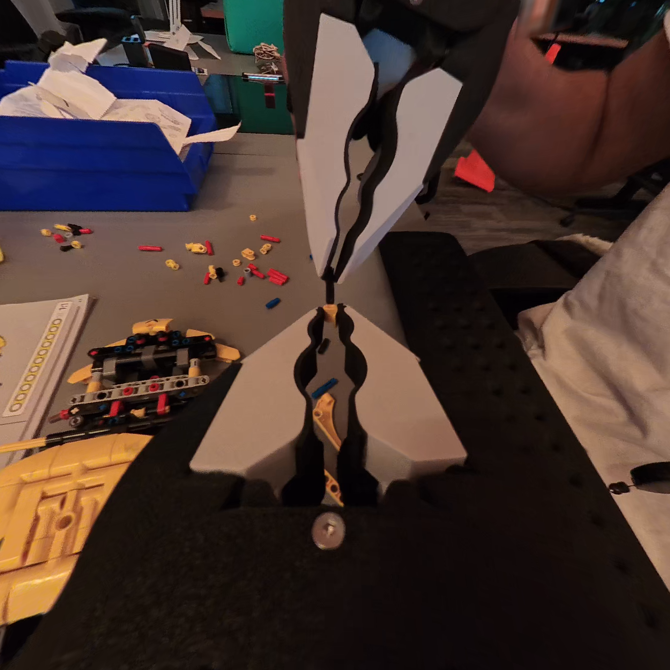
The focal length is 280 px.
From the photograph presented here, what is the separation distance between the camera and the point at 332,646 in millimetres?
38

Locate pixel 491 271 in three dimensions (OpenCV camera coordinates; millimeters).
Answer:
(212, -86, 379)

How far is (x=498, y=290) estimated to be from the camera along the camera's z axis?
367 mm

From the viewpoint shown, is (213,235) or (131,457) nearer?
(131,457)

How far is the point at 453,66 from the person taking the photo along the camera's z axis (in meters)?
0.118

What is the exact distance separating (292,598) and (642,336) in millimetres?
298

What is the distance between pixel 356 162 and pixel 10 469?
515 mm

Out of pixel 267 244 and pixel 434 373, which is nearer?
pixel 434 373

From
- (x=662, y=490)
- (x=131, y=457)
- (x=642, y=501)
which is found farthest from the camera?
(x=642, y=501)

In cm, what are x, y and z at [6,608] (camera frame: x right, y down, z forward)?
(-11.7, 9.8, 10.0)

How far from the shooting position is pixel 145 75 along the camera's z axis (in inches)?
15.82

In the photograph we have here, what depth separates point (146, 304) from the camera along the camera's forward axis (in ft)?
0.894

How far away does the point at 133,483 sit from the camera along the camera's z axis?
0.198 feet

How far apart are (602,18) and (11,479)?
464.3 centimetres

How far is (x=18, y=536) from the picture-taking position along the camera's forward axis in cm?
11.2

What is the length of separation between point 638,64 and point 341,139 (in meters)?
0.312

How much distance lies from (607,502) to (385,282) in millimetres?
244

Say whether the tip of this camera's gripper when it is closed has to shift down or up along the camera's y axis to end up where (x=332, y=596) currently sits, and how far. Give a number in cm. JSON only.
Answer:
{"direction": "down", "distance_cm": 5.4}

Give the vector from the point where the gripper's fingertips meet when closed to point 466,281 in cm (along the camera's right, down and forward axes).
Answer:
(13.8, -4.1, 14.2)

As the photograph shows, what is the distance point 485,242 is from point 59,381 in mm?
1841

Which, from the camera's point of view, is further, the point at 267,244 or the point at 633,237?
the point at 267,244

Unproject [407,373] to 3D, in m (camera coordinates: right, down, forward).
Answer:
(0.023, 0.013, 0.091)

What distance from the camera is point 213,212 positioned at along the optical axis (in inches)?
14.78

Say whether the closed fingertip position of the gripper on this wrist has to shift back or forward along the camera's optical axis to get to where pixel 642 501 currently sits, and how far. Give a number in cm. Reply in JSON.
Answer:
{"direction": "forward", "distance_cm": 3.8}

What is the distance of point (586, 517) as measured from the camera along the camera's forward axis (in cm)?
16.9

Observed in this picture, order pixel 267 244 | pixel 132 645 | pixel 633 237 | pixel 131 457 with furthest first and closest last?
pixel 267 244 → pixel 633 237 → pixel 131 457 → pixel 132 645

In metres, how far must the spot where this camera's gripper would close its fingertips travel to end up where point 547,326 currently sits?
0.274
